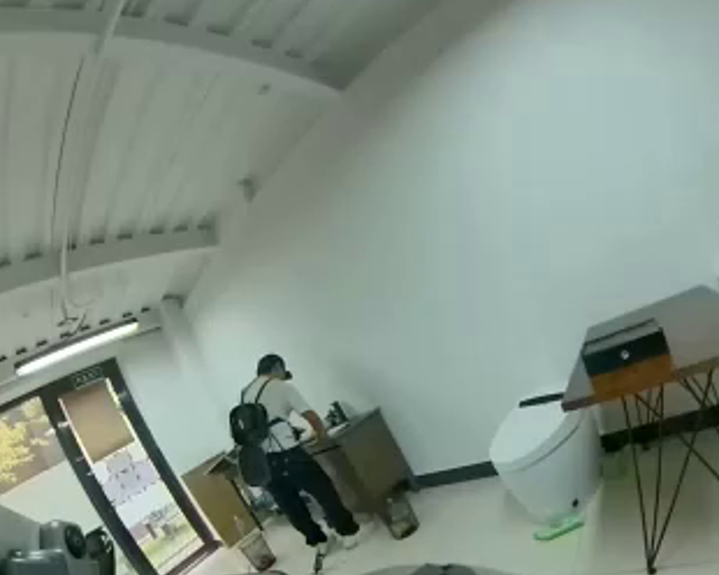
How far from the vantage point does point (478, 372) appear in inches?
76.82

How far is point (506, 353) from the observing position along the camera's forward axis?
1.832m

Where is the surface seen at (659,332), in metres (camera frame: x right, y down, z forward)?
(0.775, 0.068, 0.714)

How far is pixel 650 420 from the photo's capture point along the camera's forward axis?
129.1cm

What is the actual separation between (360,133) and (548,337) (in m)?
1.668

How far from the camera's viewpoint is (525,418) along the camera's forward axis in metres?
1.447

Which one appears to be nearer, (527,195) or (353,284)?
(527,195)

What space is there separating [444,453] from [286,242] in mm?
1967

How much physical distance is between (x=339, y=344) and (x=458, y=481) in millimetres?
1340

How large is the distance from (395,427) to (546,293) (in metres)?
1.459

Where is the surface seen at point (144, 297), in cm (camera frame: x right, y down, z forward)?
(-240.7, 0.5, 390.7)

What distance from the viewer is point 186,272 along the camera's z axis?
384.5cm

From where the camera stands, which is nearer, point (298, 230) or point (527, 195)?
point (527, 195)

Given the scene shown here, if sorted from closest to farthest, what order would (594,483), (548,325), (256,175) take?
(594,483) < (548,325) < (256,175)

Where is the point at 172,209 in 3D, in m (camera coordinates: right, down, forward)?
(-1.505, -0.675, 2.914)

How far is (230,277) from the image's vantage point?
11.218 feet

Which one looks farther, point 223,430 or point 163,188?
point 223,430

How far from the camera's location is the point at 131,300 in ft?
12.355

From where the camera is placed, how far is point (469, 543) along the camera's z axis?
4.507 ft

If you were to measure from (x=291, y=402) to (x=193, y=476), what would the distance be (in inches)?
86.18

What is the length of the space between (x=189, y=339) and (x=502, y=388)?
3.667m

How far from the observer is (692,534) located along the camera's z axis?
0.649m

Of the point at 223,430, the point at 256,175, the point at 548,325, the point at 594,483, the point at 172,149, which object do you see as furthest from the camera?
the point at 223,430
